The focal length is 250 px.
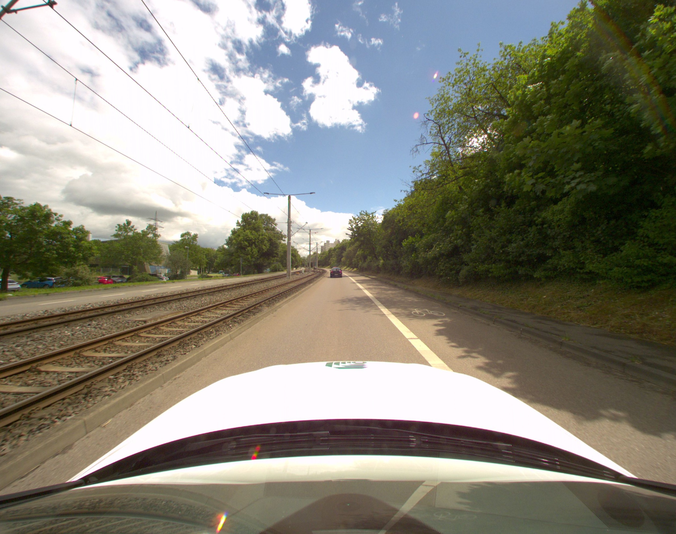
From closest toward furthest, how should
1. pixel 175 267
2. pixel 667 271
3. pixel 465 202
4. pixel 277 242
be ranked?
pixel 667 271
pixel 465 202
pixel 175 267
pixel 277 242

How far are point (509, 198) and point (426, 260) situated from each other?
5.27 m

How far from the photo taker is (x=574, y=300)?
691 cm

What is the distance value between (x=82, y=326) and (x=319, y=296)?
8.79 meters

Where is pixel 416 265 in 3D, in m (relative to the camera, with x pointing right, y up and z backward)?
(5.65, 0.00, -19.44)

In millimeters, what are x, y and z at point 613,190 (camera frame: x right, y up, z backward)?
(7016, 1921, -6562)

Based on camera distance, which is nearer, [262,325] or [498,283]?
[262,325]

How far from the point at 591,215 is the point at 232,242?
49.8 m

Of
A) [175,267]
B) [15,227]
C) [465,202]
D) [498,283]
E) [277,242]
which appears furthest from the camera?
[277,242]

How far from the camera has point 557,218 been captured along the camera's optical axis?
280 inches

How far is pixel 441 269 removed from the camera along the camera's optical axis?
13702mm

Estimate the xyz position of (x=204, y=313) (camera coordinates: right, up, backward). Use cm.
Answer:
(-484, -166, -884)

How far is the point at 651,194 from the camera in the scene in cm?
586

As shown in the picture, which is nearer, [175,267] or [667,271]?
[667,271]

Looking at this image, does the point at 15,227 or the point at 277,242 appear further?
the point at 277,242

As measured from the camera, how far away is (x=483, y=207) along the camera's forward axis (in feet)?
37.4

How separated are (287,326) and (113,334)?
4021 millimetres

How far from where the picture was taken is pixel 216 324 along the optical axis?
702 centimetres

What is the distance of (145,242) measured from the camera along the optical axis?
45.5 meters

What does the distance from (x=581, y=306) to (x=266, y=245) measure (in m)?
51.4

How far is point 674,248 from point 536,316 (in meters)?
2.88

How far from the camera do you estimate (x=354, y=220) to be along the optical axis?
141 feet

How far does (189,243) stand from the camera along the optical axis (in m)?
63.7
